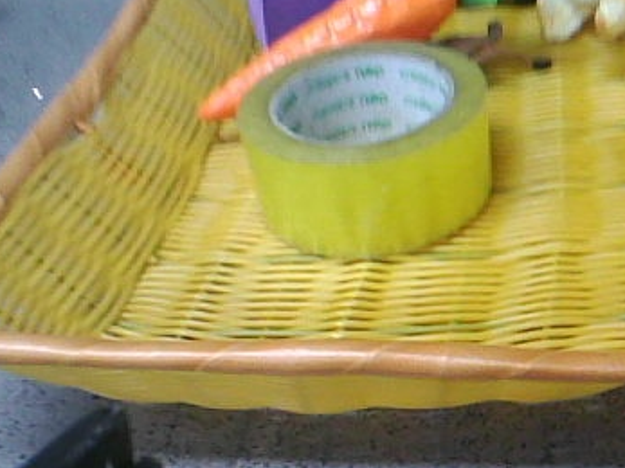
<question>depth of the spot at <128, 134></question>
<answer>42.3 cm</answer>
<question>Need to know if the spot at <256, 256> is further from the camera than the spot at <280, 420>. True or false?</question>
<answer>true</answer>
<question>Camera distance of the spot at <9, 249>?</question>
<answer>34.1 cm</answer>
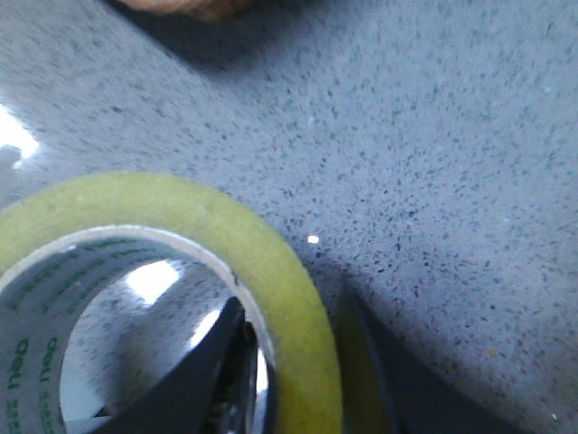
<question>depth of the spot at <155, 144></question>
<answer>22.8 cm</answer>
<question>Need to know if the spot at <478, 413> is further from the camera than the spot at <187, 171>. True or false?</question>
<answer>false</answer>
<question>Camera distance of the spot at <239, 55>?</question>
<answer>24.1 cm</answer>
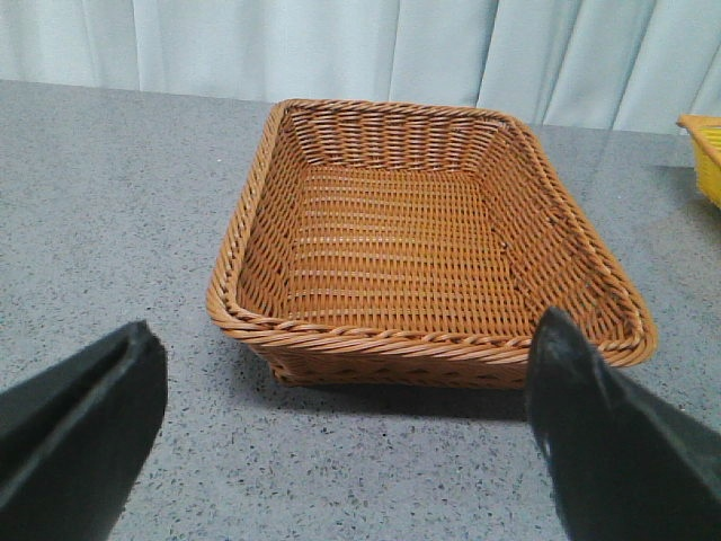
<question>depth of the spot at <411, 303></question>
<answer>38.3 cm</answer>
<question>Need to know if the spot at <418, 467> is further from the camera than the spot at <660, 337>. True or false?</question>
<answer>false</answer>
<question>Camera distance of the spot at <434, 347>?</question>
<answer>27.0 cm</answer>
